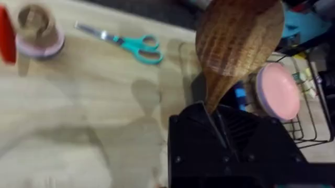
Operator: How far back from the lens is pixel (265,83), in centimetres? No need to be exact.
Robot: ~59 centimetres
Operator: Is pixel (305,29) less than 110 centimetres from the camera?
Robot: no
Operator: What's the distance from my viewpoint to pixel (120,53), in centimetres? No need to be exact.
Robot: ~45 centimetres
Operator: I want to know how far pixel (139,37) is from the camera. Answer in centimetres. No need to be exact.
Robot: ~48 centimetres
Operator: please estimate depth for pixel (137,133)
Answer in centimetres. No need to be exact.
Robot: ~41 centimetres
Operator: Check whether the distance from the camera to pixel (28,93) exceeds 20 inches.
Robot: no
